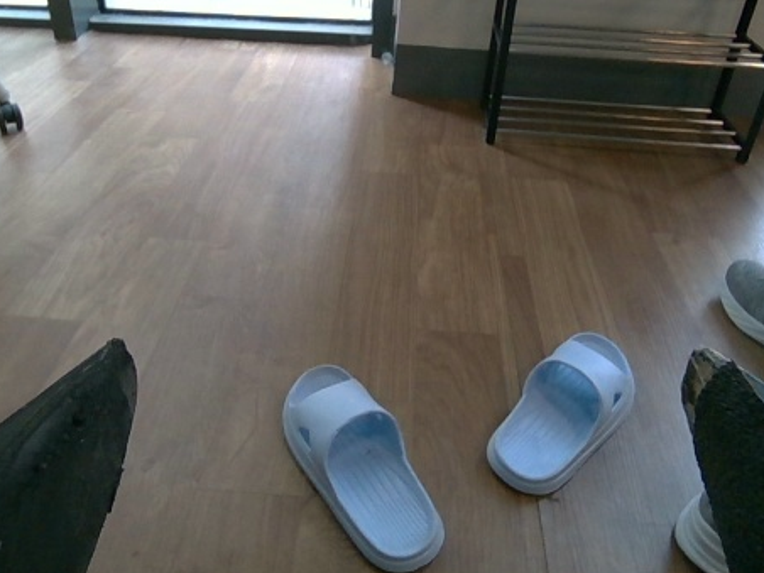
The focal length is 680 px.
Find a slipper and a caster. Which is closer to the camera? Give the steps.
Slipper: pixel (345, 440), depth ≈ 66.3 cm
Caster: pixel (7, 112), depth ≈ 134.3 cm
Depths: 66.3 < 134.3
Closer: slipper
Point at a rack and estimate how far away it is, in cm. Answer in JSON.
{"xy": [675, 127], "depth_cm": 131.3}
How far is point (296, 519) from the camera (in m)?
0.616
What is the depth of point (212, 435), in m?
0.692
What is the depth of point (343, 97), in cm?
147.1
